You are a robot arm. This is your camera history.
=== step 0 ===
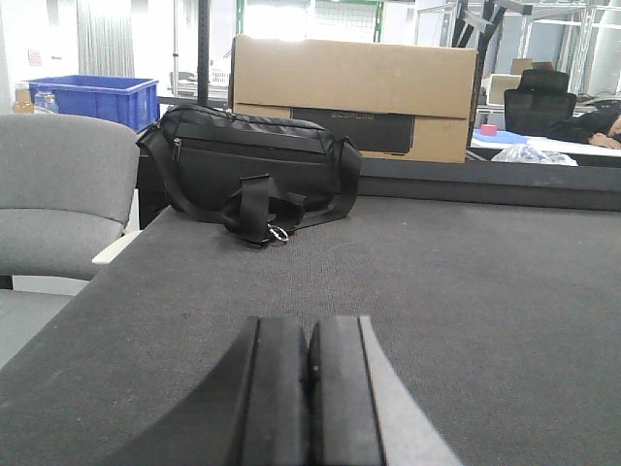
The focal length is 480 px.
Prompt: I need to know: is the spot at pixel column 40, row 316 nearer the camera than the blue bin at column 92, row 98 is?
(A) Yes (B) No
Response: A

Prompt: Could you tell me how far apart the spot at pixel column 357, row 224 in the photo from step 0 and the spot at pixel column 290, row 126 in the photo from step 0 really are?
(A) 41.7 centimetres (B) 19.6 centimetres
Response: B

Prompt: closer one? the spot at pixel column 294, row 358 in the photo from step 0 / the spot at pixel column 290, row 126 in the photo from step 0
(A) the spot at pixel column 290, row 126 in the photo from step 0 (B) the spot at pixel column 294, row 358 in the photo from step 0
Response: B

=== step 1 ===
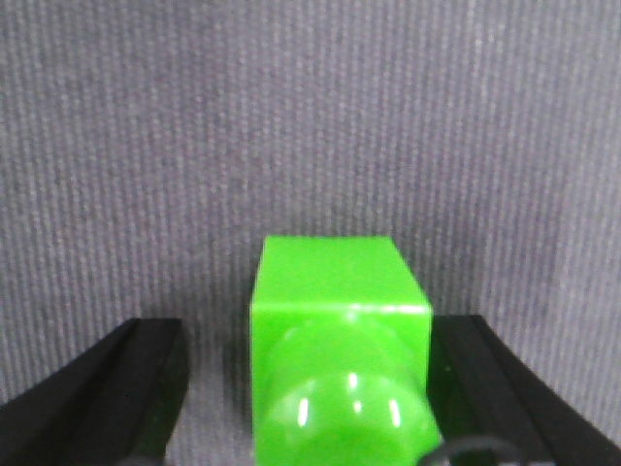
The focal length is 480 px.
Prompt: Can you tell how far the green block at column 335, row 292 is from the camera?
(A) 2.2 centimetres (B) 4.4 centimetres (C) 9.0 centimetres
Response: C

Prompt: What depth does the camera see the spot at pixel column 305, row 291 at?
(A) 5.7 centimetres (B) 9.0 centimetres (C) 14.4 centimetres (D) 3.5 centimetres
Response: B

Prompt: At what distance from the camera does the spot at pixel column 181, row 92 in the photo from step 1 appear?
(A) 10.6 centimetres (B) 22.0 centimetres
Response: A

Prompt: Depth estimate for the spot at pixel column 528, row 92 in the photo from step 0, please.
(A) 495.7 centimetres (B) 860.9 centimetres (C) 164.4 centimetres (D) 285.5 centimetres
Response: D

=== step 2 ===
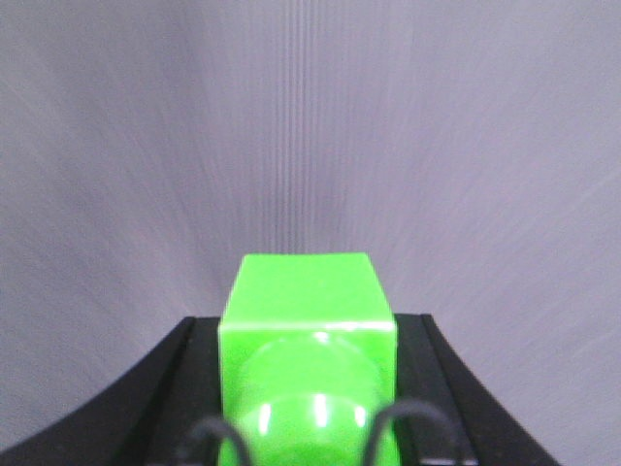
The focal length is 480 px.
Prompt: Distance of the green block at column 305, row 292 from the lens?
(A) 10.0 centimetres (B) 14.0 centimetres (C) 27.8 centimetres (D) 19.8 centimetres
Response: A

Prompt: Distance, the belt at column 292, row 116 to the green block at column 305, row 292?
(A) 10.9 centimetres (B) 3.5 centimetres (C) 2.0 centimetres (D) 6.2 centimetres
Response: A

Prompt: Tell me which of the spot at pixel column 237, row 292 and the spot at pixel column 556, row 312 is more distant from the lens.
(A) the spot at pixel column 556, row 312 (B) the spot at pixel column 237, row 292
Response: A

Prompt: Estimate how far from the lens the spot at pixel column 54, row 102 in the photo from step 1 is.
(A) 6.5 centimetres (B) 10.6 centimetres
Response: B

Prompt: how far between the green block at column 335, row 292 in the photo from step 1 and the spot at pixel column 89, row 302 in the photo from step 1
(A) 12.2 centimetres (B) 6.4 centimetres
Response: B

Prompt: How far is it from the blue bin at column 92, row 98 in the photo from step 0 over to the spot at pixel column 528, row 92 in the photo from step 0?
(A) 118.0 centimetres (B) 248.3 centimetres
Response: B

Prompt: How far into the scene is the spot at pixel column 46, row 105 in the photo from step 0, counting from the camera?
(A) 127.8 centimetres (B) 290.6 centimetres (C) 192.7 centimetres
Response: A

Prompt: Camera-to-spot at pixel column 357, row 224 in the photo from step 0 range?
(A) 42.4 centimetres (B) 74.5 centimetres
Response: B

